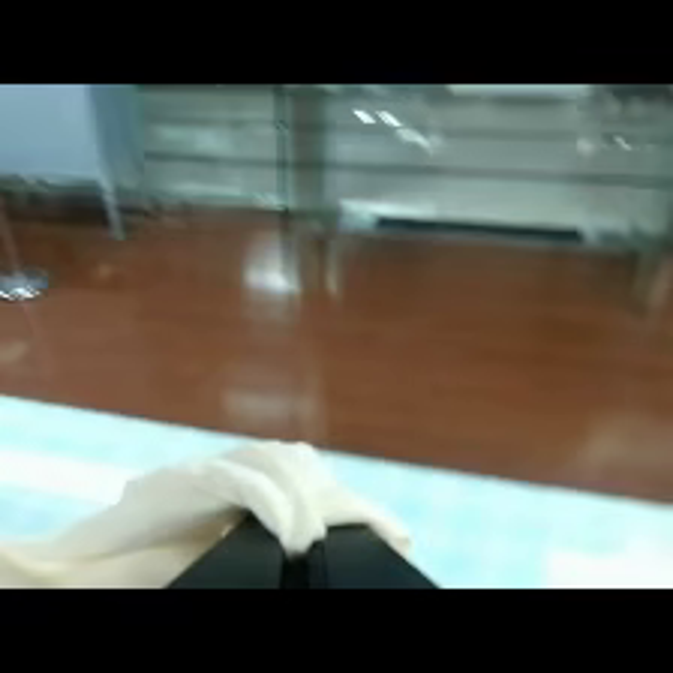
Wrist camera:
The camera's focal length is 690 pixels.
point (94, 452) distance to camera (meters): 1.042
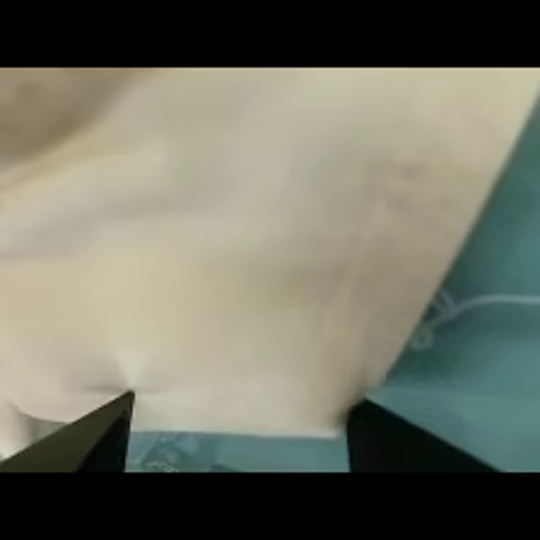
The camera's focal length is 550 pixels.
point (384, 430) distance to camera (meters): 0.161
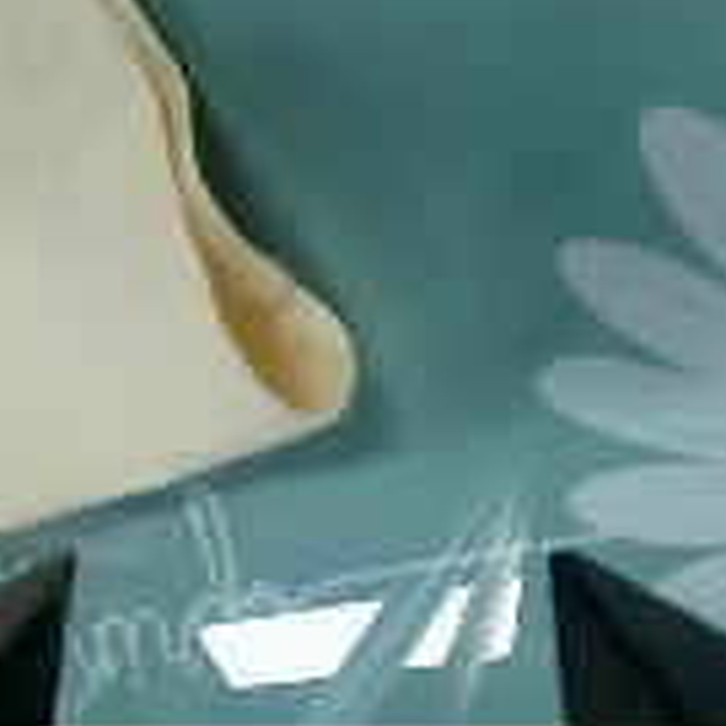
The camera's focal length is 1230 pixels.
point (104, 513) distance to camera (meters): 0.267
